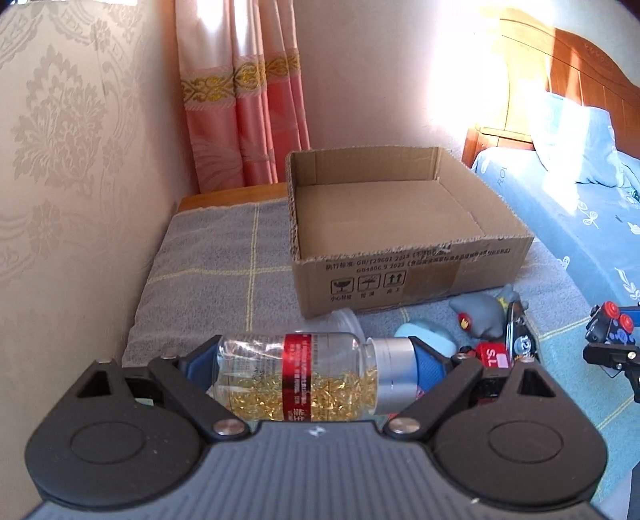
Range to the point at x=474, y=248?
Roughly 25.2 centimeters.

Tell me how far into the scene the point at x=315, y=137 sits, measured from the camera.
I'd estimate 106.5 centimeters.

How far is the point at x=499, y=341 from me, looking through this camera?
23.1 centimeters, roughly.

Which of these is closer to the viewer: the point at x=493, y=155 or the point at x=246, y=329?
The point at x=246, y=329, by the look of it.

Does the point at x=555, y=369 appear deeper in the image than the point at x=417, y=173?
no

